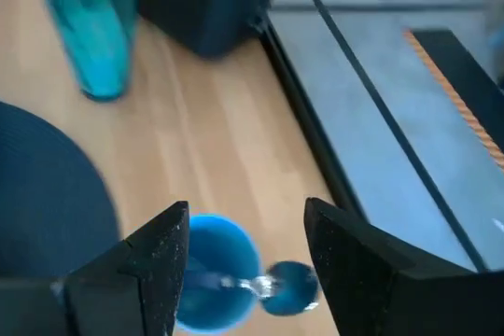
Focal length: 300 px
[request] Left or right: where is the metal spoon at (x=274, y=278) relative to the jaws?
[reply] right
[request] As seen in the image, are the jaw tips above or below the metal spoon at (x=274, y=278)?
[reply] above
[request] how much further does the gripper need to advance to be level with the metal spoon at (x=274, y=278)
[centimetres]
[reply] 5.7
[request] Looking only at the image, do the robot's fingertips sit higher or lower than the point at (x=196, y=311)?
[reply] higher
